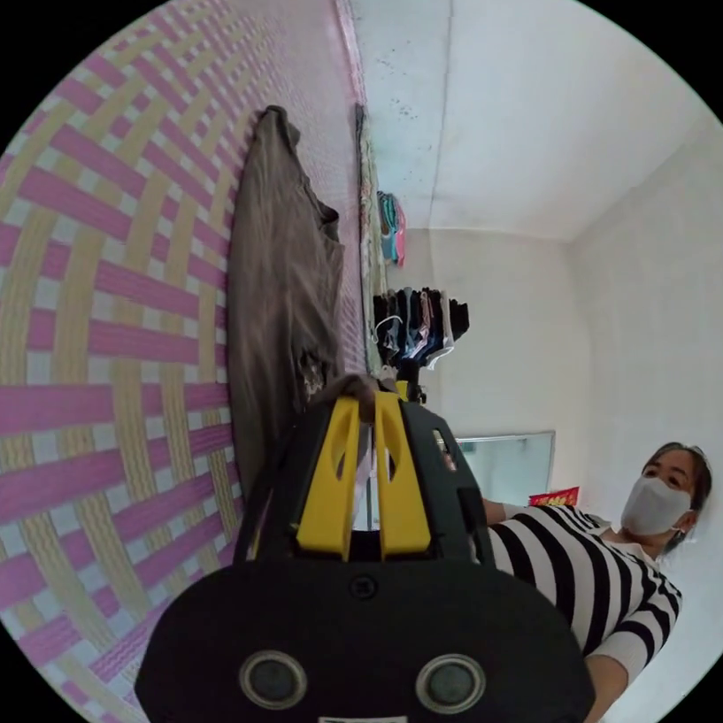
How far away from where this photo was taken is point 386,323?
39.28 inches

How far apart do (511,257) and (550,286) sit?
497 millimetres

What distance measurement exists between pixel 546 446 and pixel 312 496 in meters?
2.859

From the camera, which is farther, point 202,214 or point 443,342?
point 443,342

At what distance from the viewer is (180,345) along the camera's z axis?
0.111m

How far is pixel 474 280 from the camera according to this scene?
2.121m

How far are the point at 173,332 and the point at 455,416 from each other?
7.519 ft

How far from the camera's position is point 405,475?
0.075 meters

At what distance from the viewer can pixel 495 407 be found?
6.759ft

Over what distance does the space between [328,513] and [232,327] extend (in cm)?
13.2

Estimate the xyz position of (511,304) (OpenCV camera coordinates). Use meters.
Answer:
(1.395, -0.566, 2.057)

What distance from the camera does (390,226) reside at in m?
1.718

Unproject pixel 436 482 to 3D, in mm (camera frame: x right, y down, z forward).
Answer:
(24, 39, 71)

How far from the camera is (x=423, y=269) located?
219.7 centimetres

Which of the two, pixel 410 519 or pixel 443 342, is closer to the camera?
pixel 410 519

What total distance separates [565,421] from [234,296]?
2.842 meters

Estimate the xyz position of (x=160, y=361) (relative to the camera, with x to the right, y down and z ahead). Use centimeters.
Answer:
(-9.5, -0.3, 9.6)

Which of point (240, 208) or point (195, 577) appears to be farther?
point (240, 208)

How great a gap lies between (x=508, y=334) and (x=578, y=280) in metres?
1.111

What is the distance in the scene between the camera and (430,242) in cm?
218.5

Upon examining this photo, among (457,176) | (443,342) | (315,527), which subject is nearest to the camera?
(315,527)

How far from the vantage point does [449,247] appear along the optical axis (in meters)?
2.158

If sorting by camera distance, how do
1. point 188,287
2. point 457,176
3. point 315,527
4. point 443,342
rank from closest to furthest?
point 315,527
point 188,287
point 443,342
point 457,176
